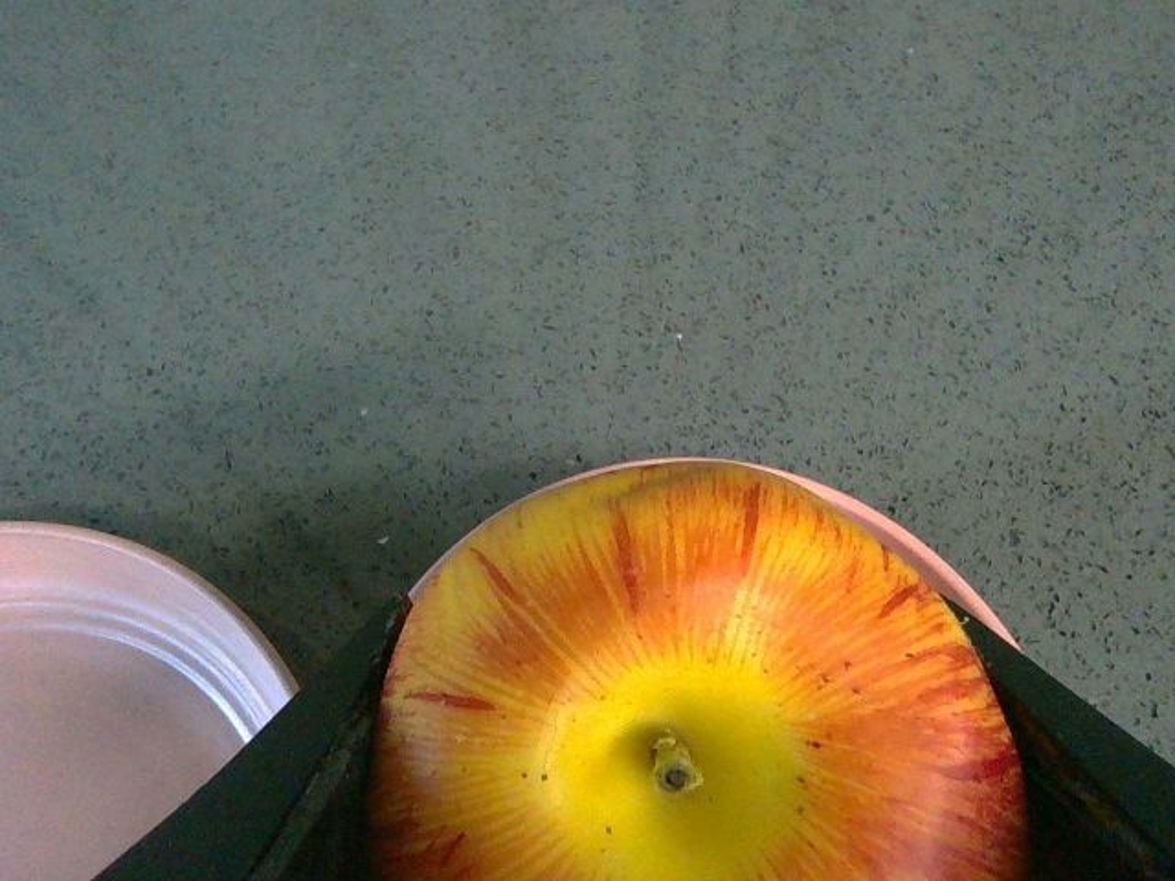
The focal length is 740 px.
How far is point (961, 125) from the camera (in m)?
0.285
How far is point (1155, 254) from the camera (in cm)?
25.2
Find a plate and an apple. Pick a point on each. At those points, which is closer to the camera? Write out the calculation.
Plate: pixel (140, 680), depth ≈ 18.0 cm
Apple: pixel (671, 674), depth ≈ 7.2 cm
Compare the depths: 7.2 < 18.0
Answer: apple
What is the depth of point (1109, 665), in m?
0.189
